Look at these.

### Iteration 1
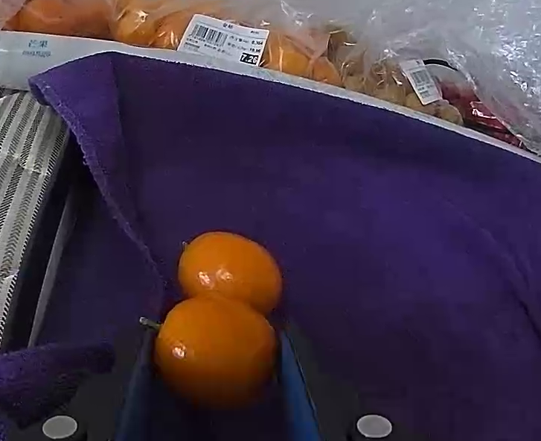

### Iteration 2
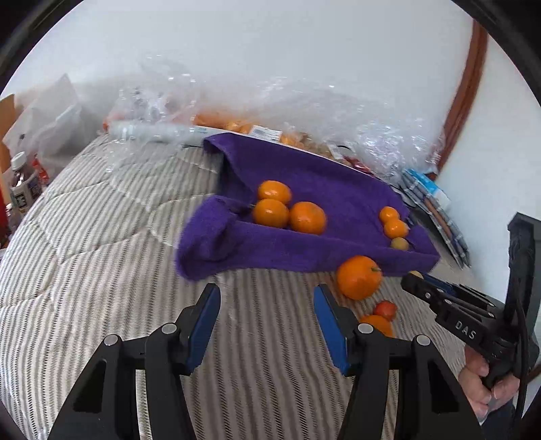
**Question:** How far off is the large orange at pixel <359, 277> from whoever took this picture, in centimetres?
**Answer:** about 16.5 cm

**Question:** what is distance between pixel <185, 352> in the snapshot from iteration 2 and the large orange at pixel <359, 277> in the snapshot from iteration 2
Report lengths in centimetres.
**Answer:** about 15.0 cm

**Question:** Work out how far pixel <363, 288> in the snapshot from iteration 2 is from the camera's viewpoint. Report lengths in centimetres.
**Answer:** about 16.4 cm

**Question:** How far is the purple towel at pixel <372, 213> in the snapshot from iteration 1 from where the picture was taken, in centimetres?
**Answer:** about 23.8 cm

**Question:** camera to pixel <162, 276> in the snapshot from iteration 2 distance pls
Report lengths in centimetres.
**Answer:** about 14.4 cm

